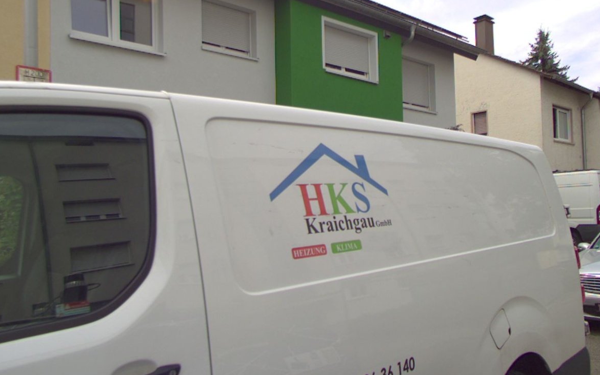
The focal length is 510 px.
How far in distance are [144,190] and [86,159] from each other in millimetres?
247

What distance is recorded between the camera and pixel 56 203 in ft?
4.21

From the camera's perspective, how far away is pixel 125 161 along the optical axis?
1.45 m

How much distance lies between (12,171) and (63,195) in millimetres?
130

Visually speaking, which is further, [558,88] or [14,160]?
[558,88]

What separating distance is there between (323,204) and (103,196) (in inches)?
37.6

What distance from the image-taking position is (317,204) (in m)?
2.05

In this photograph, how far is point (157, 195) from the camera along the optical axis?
1419 millimetres

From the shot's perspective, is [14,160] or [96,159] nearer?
[14,160]

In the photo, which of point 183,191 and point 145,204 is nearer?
point 145,204

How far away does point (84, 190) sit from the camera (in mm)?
1293

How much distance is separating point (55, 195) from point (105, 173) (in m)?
0.14

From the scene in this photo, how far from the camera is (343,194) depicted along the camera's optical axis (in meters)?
1.76

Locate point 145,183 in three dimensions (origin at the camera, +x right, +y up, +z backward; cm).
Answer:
(-44, 1, -143)

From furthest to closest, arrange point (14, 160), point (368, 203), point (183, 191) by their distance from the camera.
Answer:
point (368, 203)
point (183, 191)
point (14, 160)

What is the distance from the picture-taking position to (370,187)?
2065 mm

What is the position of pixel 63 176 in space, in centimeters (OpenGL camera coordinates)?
(-62, 3, -133)

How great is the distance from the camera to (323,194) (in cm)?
172

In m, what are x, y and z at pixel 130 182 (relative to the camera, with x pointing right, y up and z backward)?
(-0.48, 0.01, -1.43)

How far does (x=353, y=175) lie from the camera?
5.66 feet

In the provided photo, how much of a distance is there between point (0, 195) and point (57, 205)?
0.42ft

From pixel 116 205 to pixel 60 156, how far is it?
0.89 feet

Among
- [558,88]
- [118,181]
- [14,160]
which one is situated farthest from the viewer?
[558,88]
